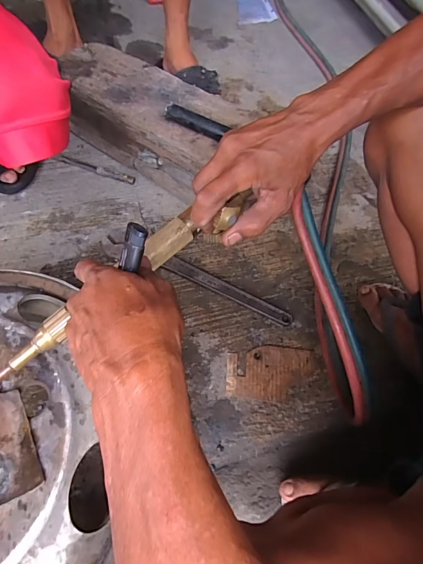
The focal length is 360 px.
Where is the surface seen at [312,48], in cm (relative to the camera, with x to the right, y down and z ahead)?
(29.3, -69.1, 107.5)

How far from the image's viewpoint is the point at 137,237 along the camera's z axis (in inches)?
10.36

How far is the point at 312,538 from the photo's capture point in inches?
8.53

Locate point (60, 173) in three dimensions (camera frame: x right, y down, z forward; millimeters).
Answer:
(-344, -246, 793)

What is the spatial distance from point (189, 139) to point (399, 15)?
77.3 centimetres

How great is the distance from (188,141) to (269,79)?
516 millimetres

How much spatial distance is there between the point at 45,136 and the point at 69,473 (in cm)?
35.7

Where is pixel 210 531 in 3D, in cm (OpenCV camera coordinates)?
(-0.1, 10.3, 15.4)

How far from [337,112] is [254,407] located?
1.462ft

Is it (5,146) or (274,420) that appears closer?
(5,146)

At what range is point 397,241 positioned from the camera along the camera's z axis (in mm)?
466

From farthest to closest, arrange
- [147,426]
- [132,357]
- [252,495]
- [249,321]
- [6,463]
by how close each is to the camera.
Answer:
[249,321] → [252,495] → [6,463] → [132,357] → [147,426]

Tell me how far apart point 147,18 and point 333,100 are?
100.7 centimetres

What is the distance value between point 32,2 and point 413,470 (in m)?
1.46

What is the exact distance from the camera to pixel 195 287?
0.69 metres

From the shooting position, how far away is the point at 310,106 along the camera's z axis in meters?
0.34

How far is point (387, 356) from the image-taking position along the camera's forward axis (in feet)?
2.12

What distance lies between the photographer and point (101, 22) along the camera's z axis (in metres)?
1.08

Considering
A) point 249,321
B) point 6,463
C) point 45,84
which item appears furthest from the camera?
point 249,321

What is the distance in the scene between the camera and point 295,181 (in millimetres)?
335

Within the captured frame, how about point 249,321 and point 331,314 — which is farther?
point 249,321

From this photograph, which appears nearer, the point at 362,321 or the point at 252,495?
the point at 252,495

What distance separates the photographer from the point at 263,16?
114.8 cm
